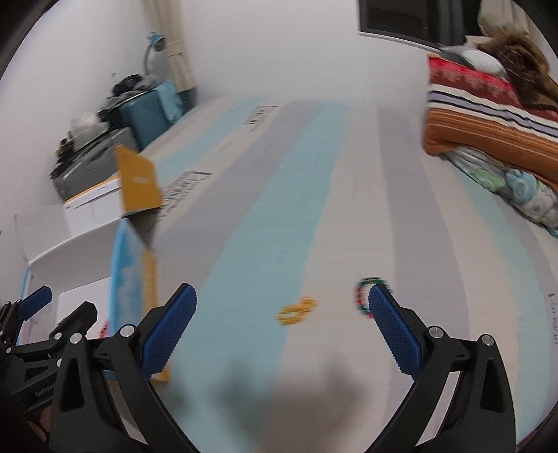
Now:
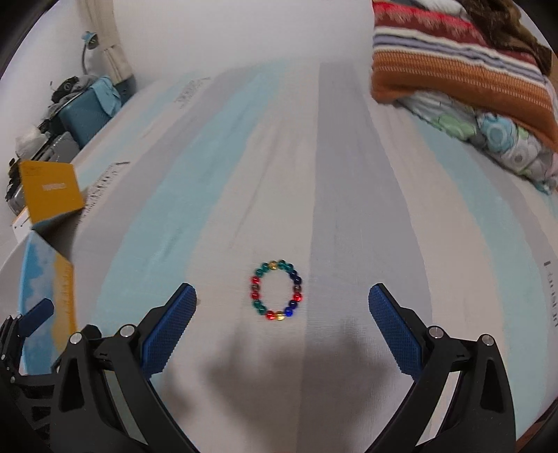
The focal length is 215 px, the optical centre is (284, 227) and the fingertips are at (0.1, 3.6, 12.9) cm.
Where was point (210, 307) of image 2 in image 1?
[325, 308]
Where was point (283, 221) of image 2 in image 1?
[373, 248]
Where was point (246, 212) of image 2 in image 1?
[345, 238]
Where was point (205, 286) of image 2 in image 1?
[319, 292]
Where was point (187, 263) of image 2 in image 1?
[302, 273]
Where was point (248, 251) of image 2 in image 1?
[350, 268]
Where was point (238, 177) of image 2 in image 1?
[331, 208]
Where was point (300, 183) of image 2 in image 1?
[380, 220]
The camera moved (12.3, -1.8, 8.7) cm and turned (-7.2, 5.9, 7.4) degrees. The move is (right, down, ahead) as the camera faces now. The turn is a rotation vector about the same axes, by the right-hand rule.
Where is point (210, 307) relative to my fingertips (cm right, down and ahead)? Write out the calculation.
Same point in image 1: (325, 308)
Lens distortion: too large to triangulate
Depth ≈ 21.8 cm
Right of the camera ≈ -8.2 cm
Down from the camera ≈ 8.9 cm
From the fingertips = (right, down, depth) - fingertips = (-8.2, 8.9, 21.8) - (0.1, 3.6, 12.9) = (-8.3, 5.3, 8.9) cm
Between the fingers? no
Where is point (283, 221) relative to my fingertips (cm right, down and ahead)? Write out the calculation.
Same point in image 1: (373, 248)
Lens distortion: too large to triangulate
Depth ≈ 28.8 cm
Right of the camera = (x - centre x) · depth / focal length = (283 - 284) · 28.8 / 215 = -0.1 cm
Down from the camera = (y - centre y) · depth / focal length = (221 - 227) · 28.8 / 215 = -0.8 cm
From the fingertips = (right, down, depth) - fingertips = (-0.1, -0.8, 28.8) - (0.1, 3.6, 12.9) = (-0.2, -4.4, 15.9) cm
Between the fingers? no
